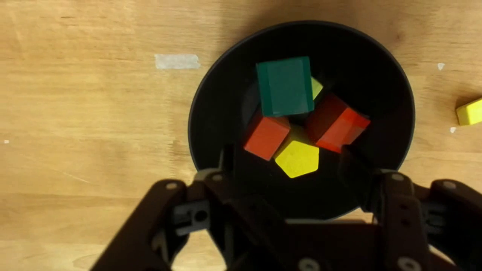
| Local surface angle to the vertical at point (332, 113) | 6 degrees |
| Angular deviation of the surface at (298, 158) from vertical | 89 degrees |
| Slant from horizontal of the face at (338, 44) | 68 degrees |
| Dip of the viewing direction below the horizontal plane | 65 degrees |
